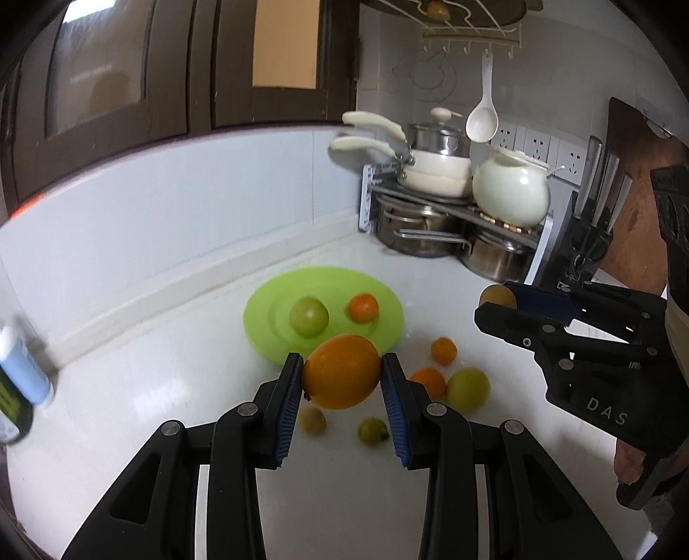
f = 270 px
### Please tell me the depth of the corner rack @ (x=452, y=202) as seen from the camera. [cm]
Around 45.2 centimetres.

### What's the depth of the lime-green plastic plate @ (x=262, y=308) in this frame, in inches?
Around 14.6 inches.

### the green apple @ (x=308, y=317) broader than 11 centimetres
No.

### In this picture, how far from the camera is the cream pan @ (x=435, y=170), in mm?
Around 456 millimetres.

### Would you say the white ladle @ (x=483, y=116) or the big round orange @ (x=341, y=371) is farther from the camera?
The white ladle.

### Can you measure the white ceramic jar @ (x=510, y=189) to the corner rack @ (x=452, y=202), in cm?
Around 12.5 centimetres.

